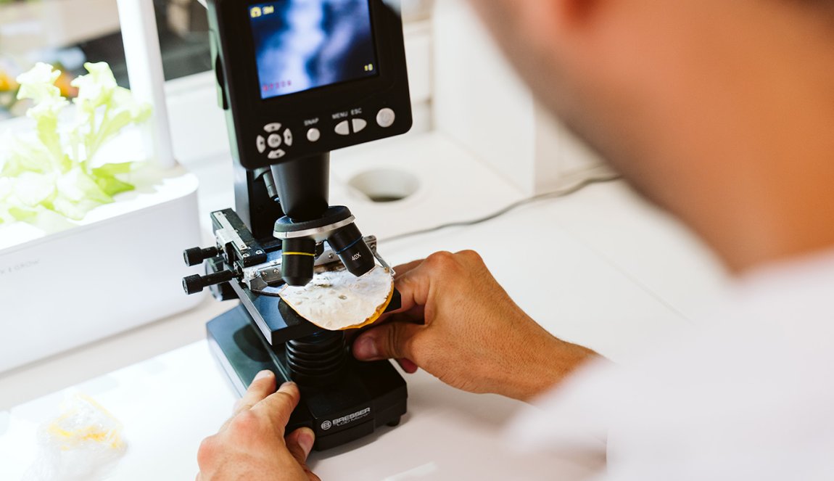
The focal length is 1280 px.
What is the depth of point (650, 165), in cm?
47.8
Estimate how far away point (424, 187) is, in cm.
125.5
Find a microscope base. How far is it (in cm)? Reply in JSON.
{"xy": [318, 403], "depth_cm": 91.8}
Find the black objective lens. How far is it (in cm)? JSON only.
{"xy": [352, 249], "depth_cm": 86.5}
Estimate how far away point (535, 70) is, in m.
0.490
